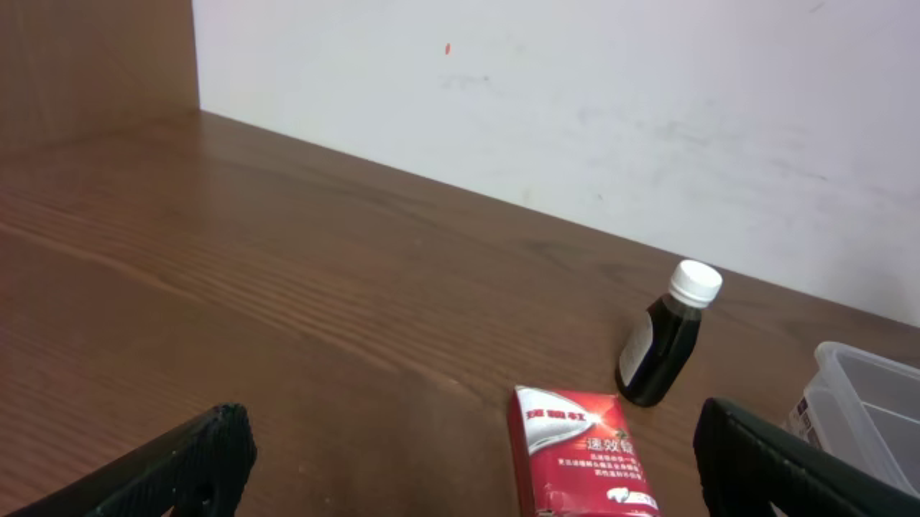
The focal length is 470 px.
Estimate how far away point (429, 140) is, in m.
0.61
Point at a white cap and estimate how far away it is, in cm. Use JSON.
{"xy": [695, 279], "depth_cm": 30.8}
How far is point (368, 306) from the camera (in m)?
0.39
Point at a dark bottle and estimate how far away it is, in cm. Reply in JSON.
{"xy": [663, 338], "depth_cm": 32.8}
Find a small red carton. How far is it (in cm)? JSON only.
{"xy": [582, 480], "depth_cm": 24.3}
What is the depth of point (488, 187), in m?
0.61
